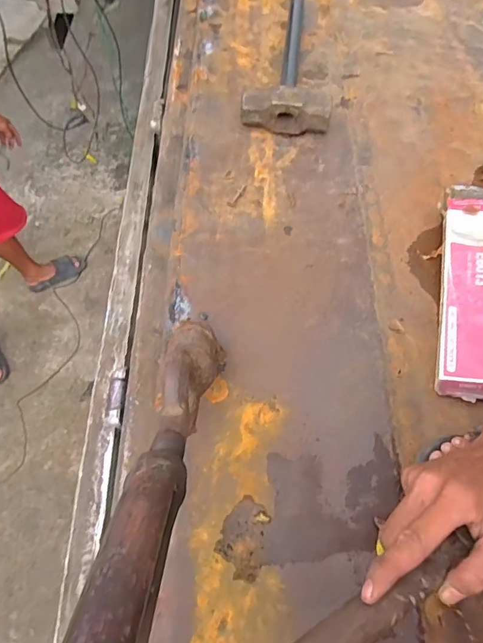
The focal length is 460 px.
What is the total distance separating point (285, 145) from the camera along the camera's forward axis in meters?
0.83

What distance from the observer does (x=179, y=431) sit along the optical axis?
418 millimetres

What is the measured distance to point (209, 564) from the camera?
0.50 m

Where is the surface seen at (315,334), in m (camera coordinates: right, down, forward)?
(0.108, 0.022, 0.640)

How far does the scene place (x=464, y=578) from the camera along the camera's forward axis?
0.914ft

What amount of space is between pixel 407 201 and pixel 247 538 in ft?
1.89

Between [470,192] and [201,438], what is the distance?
1.939 feet

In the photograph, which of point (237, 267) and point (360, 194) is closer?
point (237, 267)

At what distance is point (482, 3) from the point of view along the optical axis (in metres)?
1.04

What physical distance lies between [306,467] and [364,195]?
46.3cm

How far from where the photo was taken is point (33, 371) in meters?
1.86

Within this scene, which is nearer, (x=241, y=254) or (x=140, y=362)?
(x=140, y=362)

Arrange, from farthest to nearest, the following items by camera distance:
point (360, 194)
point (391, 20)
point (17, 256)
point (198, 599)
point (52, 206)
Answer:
1. point (52, 206)
2. point (17, 256)
3. point (391, 20)
4. point (360, 194)
5. point (198, 599)

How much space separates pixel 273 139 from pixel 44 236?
1.72 metres

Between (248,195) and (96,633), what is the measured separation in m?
0.67

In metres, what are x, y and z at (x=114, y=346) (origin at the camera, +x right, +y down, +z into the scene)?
(-0.186, 0.042, 0.703)

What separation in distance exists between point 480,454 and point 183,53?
0.95 metres

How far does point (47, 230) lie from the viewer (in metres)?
2.26

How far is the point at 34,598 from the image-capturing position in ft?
4.65

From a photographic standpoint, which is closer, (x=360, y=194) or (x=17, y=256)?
(x=360, y=194)

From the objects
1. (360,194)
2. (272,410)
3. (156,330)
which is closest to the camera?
(272,410)

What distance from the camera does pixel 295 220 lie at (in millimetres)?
744

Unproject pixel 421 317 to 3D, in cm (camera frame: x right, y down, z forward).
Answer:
(26.5, -0.3, 65.1)
